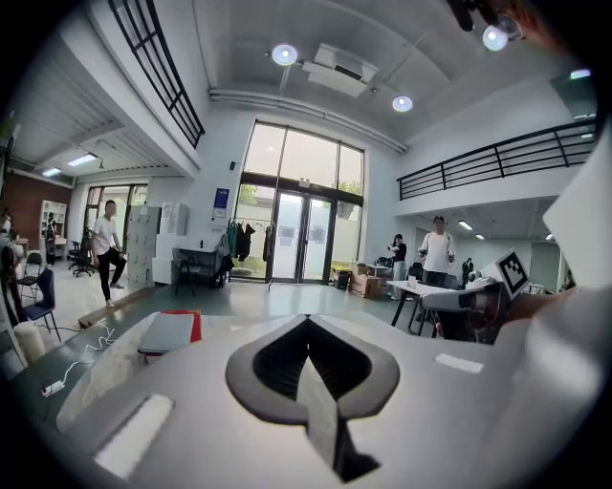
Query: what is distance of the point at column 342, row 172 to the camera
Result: 392 cm
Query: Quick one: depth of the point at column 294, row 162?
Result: 355 cm
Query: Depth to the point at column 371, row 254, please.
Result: 386 cm
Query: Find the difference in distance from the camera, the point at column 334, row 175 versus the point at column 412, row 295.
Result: 74 cm
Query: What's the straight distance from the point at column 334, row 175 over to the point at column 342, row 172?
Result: 31 cm
